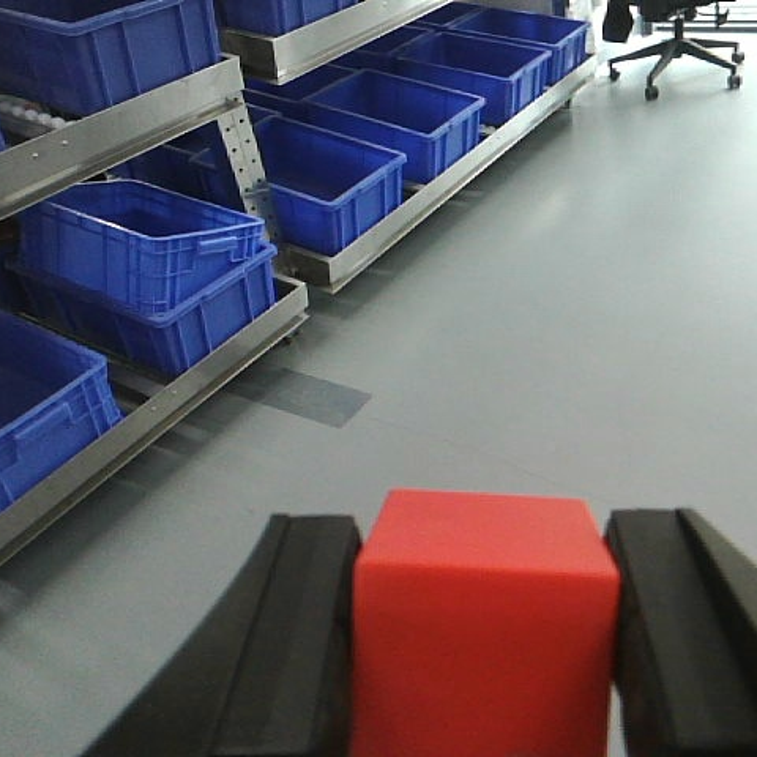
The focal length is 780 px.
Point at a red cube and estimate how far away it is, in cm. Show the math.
Pixel: (481, 623)
Edges: (352, 621), (615, 629)
Apparent size = sqrt((615 - 352)**2 + (629 - 621)**2) = 263 px
Physical size ~ 3.3 cm
Depth = focal length * physical size / apparent size = 780 * 3.3 / 263 = 9.8 cm
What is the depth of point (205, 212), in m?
1.832
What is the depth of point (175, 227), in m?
1.892
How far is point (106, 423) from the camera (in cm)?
151.8
